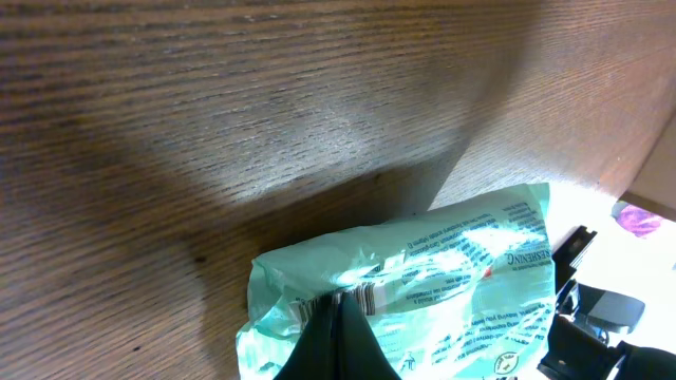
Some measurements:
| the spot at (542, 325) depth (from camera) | 13 cm |
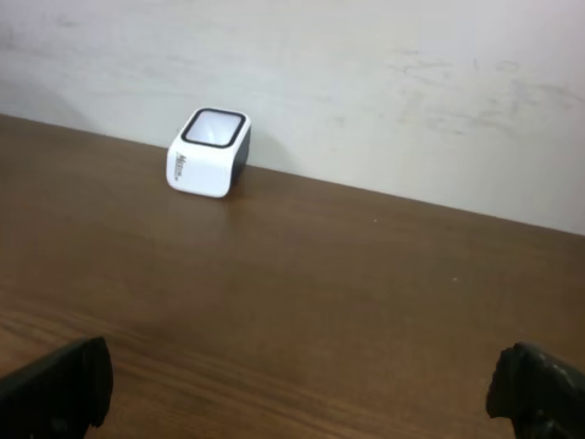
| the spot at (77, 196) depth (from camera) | 50 cm |
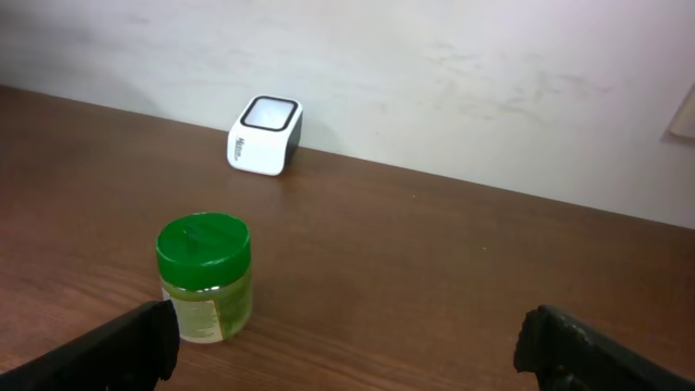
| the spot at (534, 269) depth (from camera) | 42 cm |
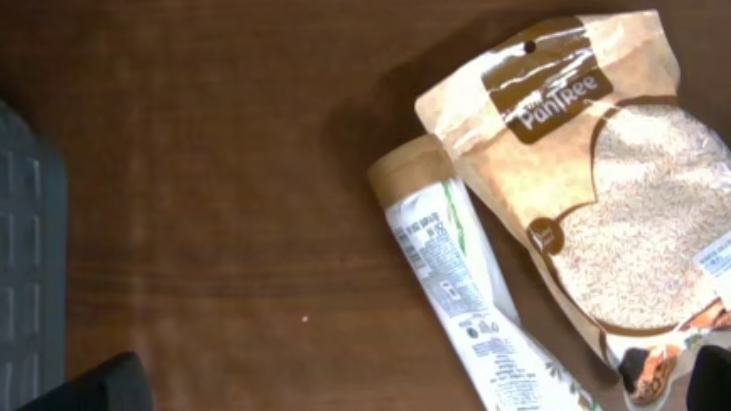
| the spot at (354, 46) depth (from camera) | 36 cm |
